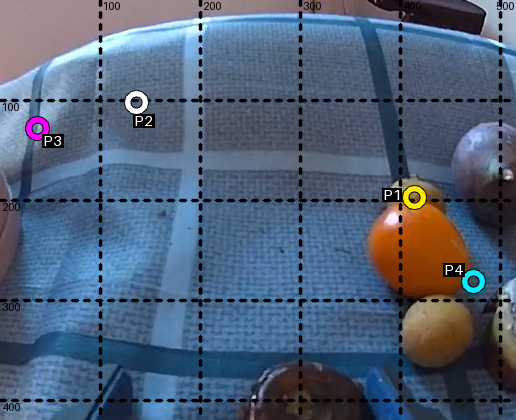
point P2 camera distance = 21cm.
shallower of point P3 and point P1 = Point P1.
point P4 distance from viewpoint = 15cm.
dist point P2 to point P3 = 7cm.
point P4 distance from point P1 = 5cm.
